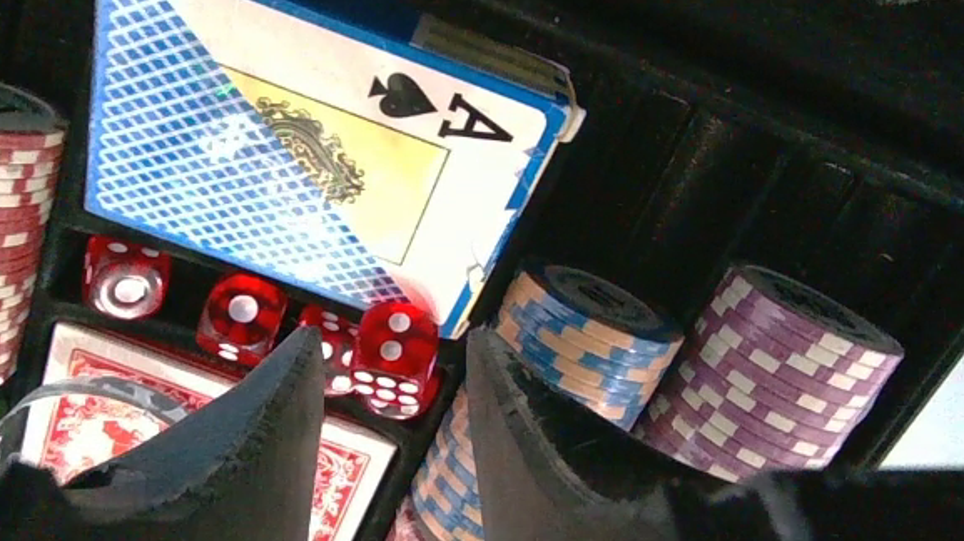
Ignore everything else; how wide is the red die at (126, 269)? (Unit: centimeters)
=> 2.0cm
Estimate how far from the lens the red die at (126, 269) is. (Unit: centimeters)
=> 16.9cm
